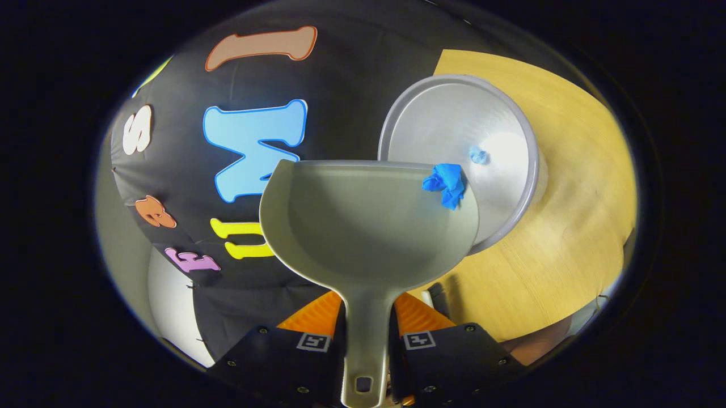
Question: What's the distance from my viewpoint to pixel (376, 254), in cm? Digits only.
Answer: 15.2

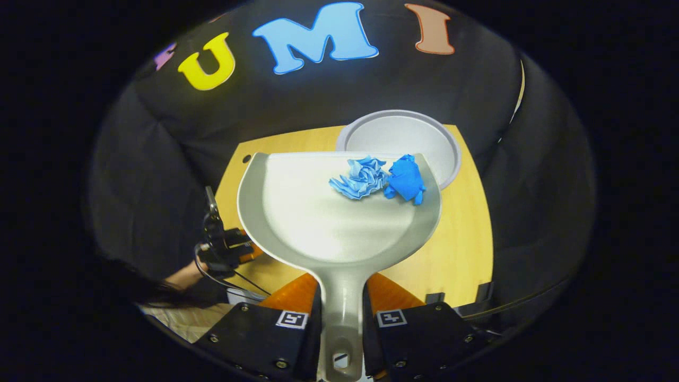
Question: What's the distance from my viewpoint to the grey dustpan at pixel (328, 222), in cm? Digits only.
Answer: 16.2

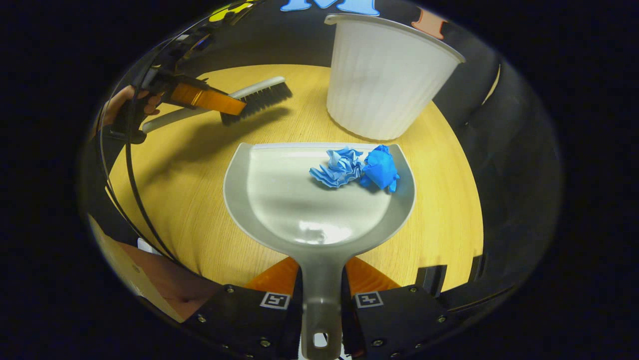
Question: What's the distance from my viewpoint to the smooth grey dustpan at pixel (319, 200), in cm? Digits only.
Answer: 17.3

